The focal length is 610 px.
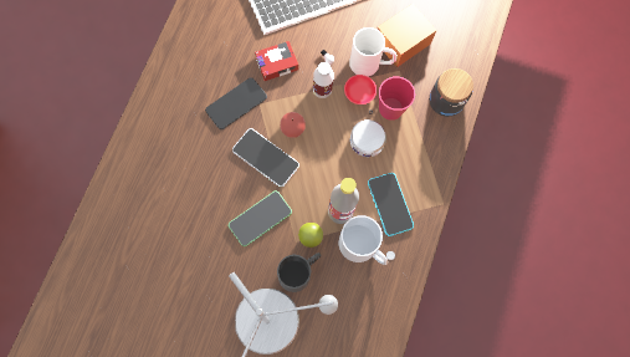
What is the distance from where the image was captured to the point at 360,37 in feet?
4.89

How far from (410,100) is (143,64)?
3.743ft

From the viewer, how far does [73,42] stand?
2.21 m

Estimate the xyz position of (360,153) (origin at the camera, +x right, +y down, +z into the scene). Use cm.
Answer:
(10.9, -5.9, 146.5)

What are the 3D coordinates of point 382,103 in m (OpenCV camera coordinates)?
(0.156, -0.173, 1.430)

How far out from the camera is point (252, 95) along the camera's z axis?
1.51m

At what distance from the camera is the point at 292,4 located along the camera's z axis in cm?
157.5

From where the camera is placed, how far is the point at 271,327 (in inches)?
53.16

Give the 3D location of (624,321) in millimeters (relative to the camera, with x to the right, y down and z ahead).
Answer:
(1000, 462, 1984)

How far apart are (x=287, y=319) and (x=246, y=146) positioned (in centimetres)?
41.9

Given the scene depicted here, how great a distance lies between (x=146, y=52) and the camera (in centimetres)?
220.4

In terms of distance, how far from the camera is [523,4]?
2.30 metres

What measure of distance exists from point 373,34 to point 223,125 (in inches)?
16.60

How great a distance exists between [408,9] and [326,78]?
0.945ft

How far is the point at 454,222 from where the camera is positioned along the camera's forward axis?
81.13 inches

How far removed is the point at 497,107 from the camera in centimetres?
218.1
